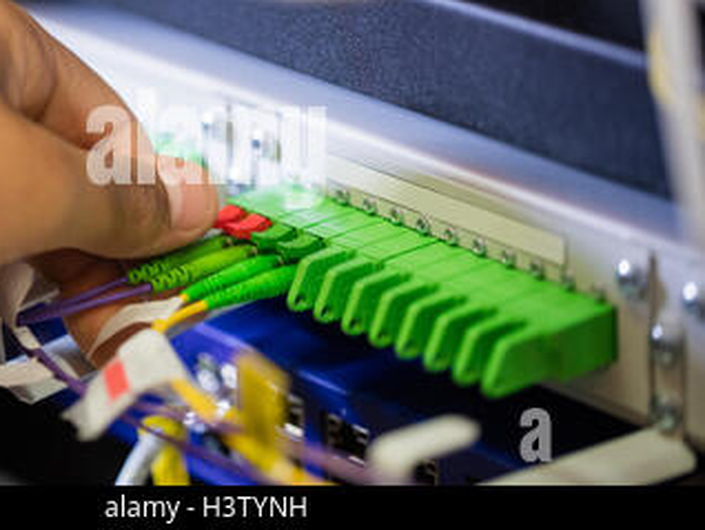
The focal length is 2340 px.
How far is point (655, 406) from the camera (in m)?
0.572
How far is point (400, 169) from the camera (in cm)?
61.8
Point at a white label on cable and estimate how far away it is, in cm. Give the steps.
Pixel: (125, 382)
Edges: (76, 426), (169, 344)
Span in the image = √((169 − 76)² + (426 − 344)²) = 124 px
Physical span ≈ 3.0 cm
Depth = focal length × physical span / span in the image = 2340 × 3.0 / 124 = 56.6 cm
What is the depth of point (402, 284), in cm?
58.8
